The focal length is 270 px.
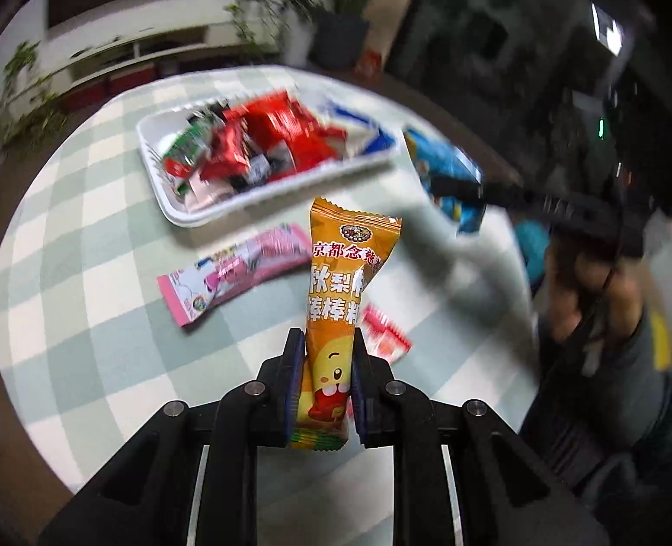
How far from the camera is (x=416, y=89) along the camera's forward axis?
222.2 cm

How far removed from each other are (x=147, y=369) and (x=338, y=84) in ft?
1.897

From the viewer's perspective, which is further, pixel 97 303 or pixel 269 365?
pixel 97 303

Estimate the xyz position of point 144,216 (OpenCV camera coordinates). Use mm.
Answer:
(-177, -51, 197)

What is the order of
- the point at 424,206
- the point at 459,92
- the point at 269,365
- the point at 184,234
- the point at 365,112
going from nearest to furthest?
1. the point at 269,365
2. the point at 184,234
3. the point at 424,206
4. the point at 365,112
5. the point at 459,92

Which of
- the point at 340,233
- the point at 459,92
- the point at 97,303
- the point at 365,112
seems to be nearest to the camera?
the point at 340,233

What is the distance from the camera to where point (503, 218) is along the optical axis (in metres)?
0.348

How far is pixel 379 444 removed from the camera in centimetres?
6.5

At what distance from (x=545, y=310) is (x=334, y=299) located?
19.7 centimetres

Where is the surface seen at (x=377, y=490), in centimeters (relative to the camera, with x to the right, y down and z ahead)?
(3.1, 15.1, 13.8)

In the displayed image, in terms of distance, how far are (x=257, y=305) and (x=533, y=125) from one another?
2.533 m

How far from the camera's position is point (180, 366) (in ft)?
0.495

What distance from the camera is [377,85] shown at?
190.2 cm

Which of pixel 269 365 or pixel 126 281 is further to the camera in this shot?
pixel 126 281

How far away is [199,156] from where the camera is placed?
0.205 metres

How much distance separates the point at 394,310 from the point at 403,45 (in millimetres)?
2925

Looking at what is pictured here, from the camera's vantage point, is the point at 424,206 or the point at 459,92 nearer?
the point at 424,206

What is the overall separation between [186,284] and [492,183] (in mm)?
240

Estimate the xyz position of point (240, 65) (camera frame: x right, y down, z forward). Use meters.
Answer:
(-0.673, -1.494, 1.409)

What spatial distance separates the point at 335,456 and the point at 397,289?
0.474 feet

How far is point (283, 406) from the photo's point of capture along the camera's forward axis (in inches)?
2.79

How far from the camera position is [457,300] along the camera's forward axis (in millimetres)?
242

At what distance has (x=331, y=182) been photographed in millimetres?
277
